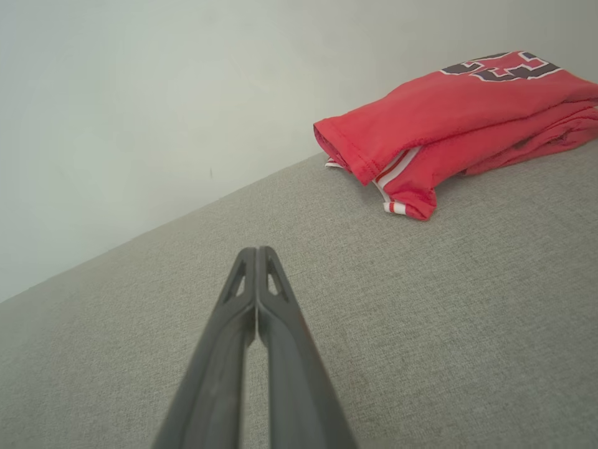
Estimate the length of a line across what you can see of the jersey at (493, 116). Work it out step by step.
True span ≈ 20.1 cm
Edges: (356, 177), (580, 78)
Span in the image = √((580 - 356)² + (177 - 78)²) = 245 px
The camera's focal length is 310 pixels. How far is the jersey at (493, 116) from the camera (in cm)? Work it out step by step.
Depth = focal length · true span / span in the image = 310 · 20.1 / 245 = 25.4 cm
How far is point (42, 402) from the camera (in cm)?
26.4
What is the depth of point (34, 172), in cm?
59.4
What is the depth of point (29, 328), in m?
0.38
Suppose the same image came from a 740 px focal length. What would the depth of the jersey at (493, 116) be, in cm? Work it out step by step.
Depth = focal length · true span / span in the image = 740 · 20.1 / 245 = 60.7 cm
